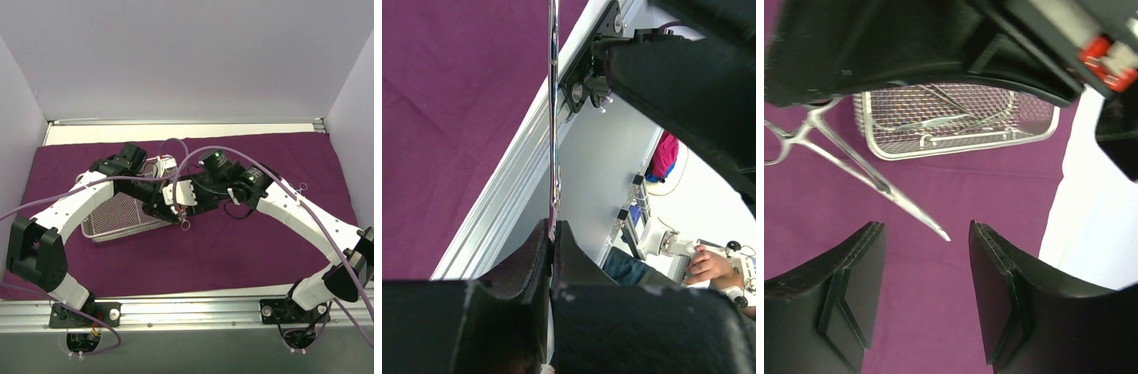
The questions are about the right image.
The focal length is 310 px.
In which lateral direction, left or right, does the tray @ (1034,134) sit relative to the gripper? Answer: Right.
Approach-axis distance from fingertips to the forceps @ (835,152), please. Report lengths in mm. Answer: About 160 millimeters.
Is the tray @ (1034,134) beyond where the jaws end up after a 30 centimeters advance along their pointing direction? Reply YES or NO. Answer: NO.
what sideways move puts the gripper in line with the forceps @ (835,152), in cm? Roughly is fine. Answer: Left by 10 centimeters.
